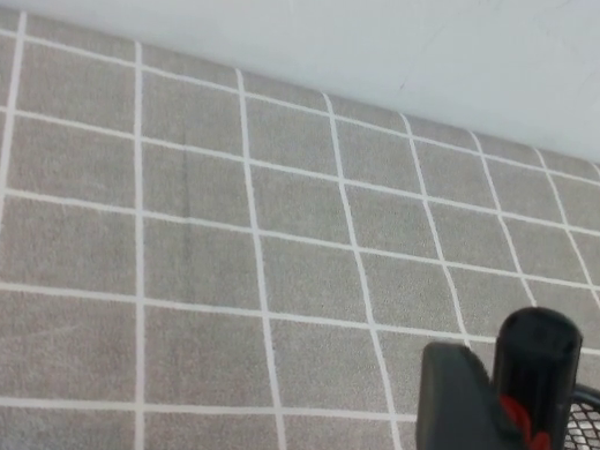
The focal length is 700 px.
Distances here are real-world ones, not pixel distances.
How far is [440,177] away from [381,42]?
0.08 meters

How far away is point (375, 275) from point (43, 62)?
16.6 cm

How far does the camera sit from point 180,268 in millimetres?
263

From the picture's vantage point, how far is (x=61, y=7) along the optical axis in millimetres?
317

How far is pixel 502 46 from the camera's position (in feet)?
1.23

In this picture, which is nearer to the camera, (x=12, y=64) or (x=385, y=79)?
(x=12, y=64)

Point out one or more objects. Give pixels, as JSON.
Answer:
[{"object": "black-capped pen", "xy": [537, 349]}]

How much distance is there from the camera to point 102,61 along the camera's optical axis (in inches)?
12.22

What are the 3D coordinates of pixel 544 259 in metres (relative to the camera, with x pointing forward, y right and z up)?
(0.364, 0.126, -0.018)

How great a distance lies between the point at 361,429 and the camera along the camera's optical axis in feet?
0.83

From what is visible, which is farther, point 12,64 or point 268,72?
point 268,72

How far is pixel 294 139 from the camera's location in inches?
13.23

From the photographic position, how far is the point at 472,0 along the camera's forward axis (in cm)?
35.0

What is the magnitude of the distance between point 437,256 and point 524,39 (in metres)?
0.13

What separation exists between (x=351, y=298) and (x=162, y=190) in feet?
0.29

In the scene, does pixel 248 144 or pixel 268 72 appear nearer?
pixel 248 144

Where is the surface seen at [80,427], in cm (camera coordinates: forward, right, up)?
(21.2, -6.7, -6.2)

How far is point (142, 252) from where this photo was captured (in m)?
0.26
